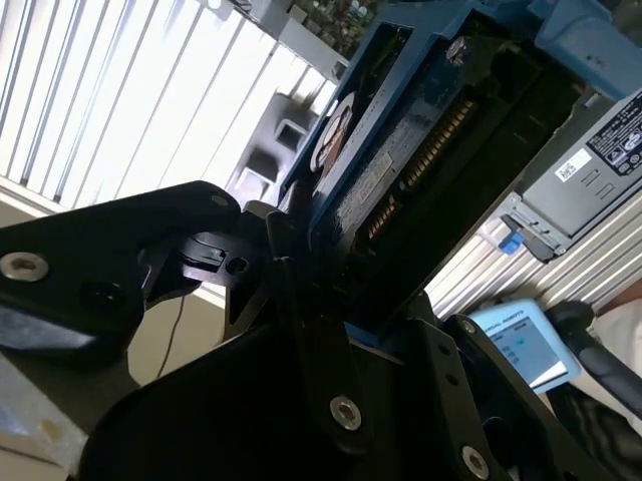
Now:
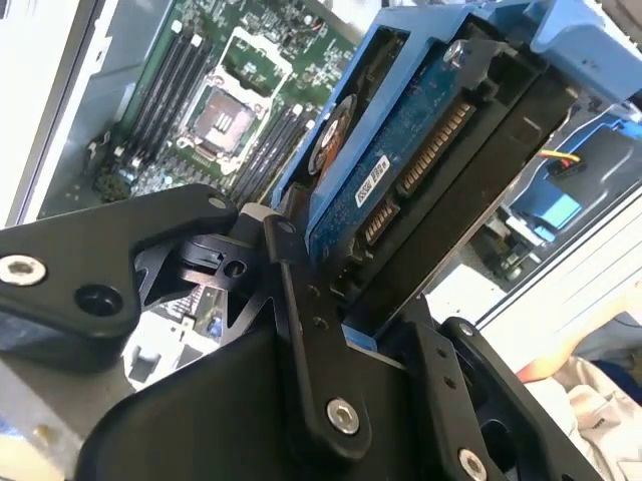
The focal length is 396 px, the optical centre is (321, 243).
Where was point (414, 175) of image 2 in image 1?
moved
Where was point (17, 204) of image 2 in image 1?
out of view
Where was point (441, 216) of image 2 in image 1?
moved
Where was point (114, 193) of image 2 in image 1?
out of view
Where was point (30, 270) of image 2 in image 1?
on the gripper
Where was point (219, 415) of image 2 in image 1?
on the gripper
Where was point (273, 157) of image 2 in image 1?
out of view
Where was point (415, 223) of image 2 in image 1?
moved
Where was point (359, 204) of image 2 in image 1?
moved
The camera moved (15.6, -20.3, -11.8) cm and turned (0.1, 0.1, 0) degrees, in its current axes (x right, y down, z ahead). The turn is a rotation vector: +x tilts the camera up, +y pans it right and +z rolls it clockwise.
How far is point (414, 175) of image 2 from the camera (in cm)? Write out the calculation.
Same point in image 1: it moved, so can't triangulate
Estimated depth ~ 9.3 cm
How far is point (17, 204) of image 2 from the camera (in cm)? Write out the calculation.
Same point in image 1: out of view, so can't triangulate
Estimated depth ~ 31.8 cm
